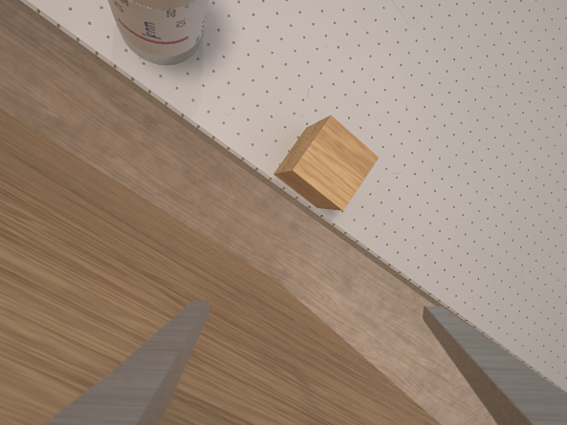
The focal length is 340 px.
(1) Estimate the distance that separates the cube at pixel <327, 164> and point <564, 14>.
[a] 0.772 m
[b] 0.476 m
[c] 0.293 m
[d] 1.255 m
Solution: c
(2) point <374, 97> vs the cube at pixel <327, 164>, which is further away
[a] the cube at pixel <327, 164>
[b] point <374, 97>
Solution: b
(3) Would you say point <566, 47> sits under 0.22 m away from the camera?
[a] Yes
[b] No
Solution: b
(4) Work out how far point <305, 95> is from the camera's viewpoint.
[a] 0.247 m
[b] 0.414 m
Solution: a
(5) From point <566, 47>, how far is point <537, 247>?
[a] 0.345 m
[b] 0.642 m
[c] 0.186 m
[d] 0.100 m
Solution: c
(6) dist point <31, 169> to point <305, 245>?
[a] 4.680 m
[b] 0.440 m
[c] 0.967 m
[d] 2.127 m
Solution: c
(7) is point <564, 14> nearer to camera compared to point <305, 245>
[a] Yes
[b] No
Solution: a
